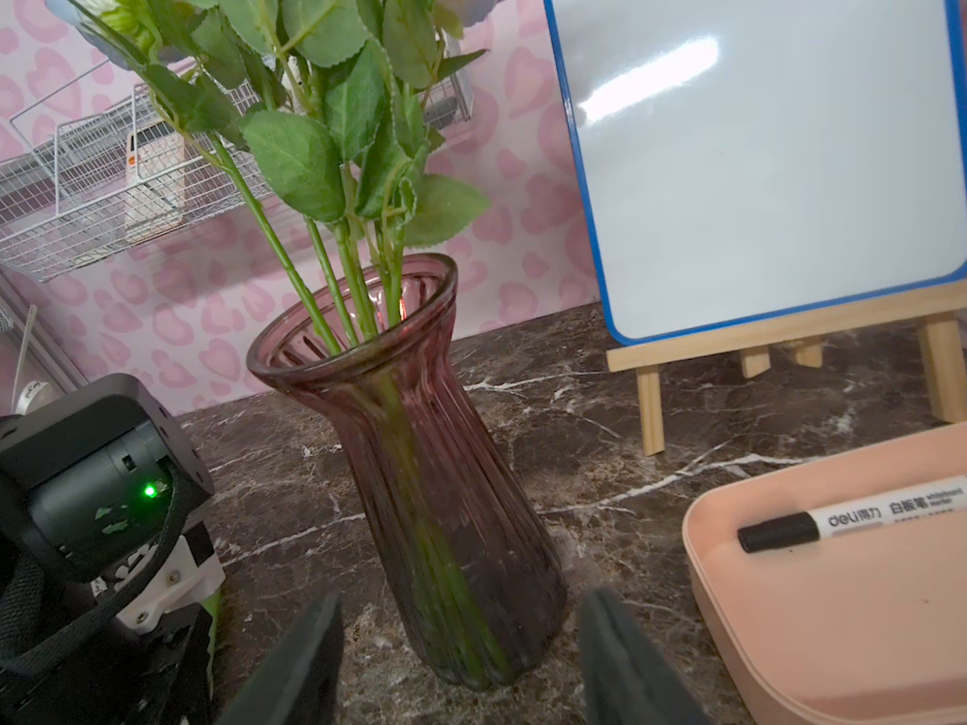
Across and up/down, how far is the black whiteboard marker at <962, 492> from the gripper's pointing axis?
right 10.7 in, down 3.2 in
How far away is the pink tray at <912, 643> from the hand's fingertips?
approx 10.0 in
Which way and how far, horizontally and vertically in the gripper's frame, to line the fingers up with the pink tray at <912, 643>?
right 8.4 in, down 4.6 in
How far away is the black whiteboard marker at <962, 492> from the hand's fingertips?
approx 12.3 in
